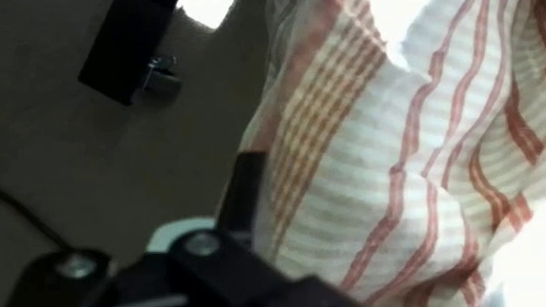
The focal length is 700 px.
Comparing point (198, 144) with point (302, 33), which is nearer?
point (302, 33)

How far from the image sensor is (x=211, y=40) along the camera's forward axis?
1020mm

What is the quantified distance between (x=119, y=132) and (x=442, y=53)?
89.6 cm

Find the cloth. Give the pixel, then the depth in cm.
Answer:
(536, 92), 27.5 cm

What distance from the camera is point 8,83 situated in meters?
1.05

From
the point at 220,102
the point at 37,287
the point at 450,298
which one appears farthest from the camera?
the point at 220,102

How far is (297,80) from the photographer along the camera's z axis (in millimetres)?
175

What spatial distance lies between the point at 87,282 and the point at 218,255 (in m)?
0.02

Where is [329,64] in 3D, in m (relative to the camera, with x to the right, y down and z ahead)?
(0.014, -0.022, 0.173)

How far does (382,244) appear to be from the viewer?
200mm

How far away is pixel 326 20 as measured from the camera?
0.17 metres

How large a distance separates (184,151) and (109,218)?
0.493ft

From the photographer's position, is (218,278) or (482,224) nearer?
(218,278)

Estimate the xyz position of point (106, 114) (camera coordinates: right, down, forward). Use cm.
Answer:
(-24.5, -5.9, 105.0)

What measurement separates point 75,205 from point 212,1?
36.7 centimetres

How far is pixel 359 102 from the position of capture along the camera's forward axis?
0.579 feet

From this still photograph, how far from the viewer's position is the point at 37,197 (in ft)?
3.53

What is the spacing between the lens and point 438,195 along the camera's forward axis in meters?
0.23
